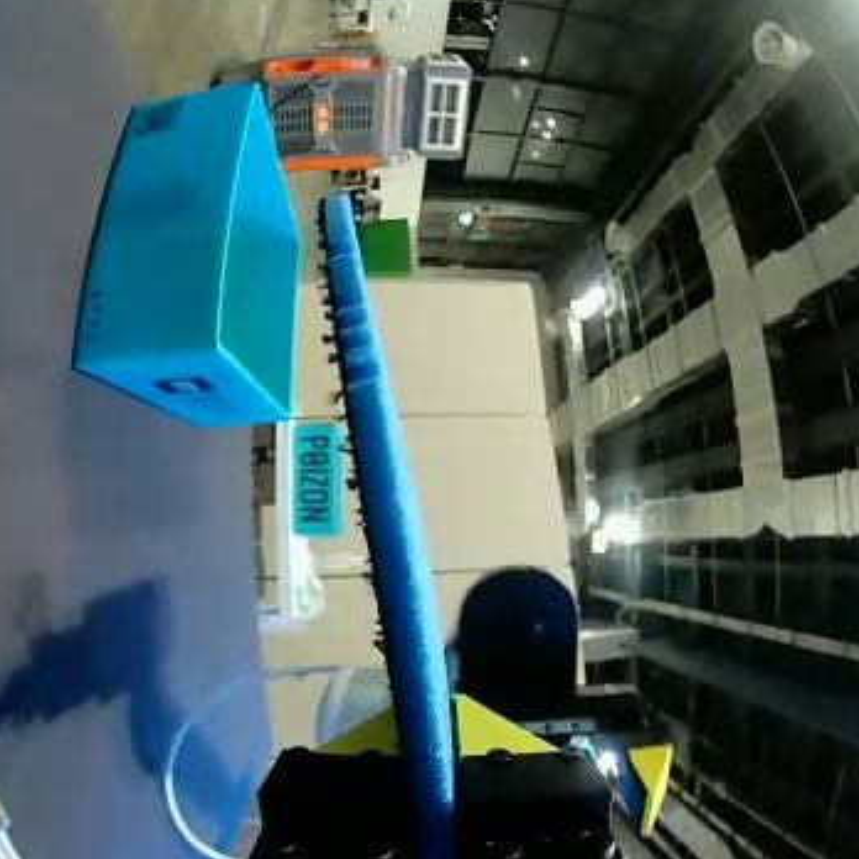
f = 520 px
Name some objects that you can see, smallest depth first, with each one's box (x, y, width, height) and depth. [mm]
1. teal Poizon box: [74, 84, 227, 343], 362 mm
2. teal Poizon box: [291, 422, 55, 116], 1814 mm
3. orange and gray machine: [259, 49, 212, 124], 2333 mm

